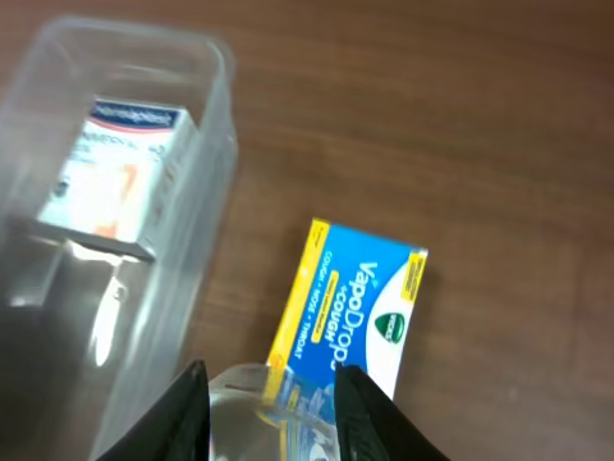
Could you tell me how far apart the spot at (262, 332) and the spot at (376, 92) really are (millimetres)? ~221 mm.
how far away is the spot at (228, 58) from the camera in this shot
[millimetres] ~366 mm.
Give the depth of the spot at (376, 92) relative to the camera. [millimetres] ~359 mm.
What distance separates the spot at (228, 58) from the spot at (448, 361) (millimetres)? ~305 mm.
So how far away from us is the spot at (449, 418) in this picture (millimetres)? ~276 mm.
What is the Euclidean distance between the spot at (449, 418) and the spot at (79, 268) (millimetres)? ~285 mm.
